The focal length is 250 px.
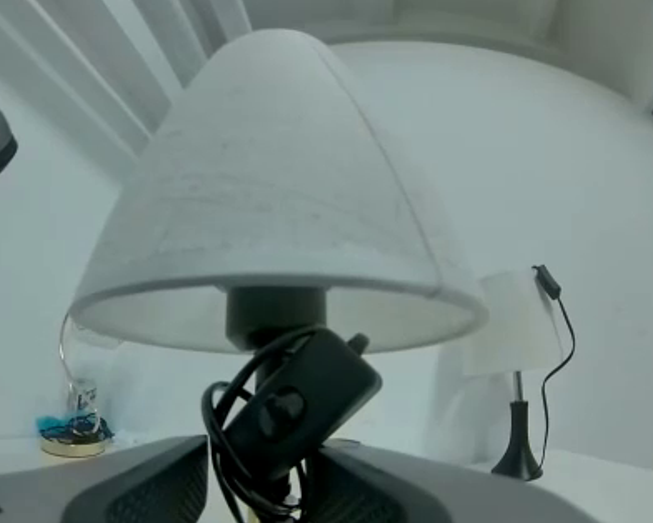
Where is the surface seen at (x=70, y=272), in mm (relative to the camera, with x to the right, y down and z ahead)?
(-689, -8, 471)

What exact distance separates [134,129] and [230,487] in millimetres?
1263

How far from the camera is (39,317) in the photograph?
346 mm

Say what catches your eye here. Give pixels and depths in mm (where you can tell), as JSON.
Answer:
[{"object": "black cord", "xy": [224, 467]}, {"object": "white shade", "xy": [260, 175]}, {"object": "black switch", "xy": [302, 392], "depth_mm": 87}]

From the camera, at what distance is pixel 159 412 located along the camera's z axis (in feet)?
1.575

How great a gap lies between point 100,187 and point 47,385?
0.653 metres

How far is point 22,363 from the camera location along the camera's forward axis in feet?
0.883

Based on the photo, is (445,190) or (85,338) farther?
(445,190)

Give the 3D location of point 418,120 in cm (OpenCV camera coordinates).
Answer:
(33.8, -49.5, 88.5)

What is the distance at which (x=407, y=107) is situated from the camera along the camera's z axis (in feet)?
3.035

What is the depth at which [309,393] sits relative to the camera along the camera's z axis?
87 millimetres

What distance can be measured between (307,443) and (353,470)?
2.1cm

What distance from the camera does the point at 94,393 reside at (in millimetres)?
410

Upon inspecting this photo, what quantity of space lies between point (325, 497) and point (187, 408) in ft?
1.972

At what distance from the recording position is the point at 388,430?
459mm

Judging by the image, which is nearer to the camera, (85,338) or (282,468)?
(282,468)

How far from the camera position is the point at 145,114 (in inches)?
35.32
